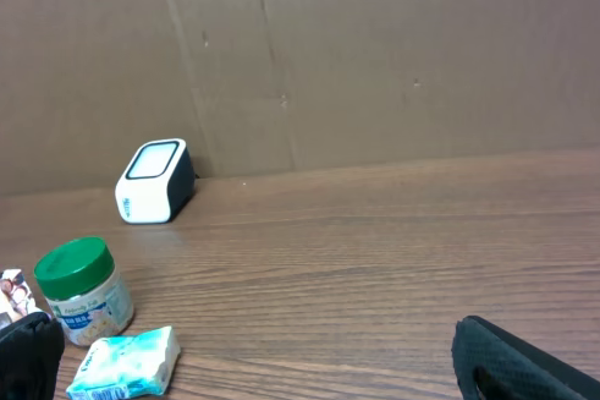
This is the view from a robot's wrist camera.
> Left or right: which way must the jaws travel to line up with the small teal packet located at (x=126, y=368)?
[A] left [B] right
[A] left
> Give the straight-line distance between the green-lidded jar located at (x=77, y=275) and the tool tip.
[A] 30 centimetres [B] 18 centimetres
[A] 30 centimetres
> Looking down the gripper's axis, how far ahead of the tips is the small teal packet located at (x=126, y=368)?
[A] 14 centimetres [B] 22 centimetres [C] 9 centimetres
[A] 14 centimetres
